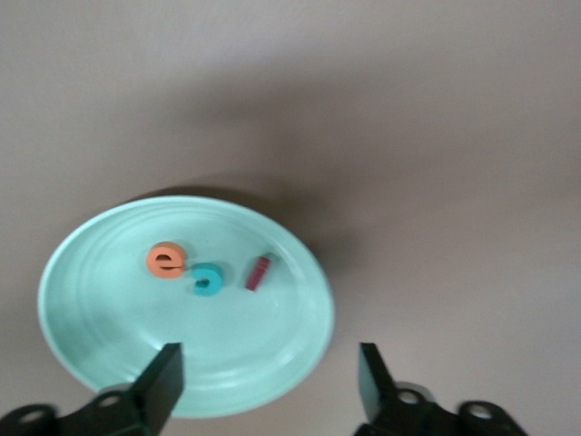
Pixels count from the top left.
### how far do the fingers have to go forward to get to the plate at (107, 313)
Reply in plain English.
0.088 m from the fingertips.

### Say whether the arm needs to shift left or right to align with the plate. Reply in plain English.
Should be left.

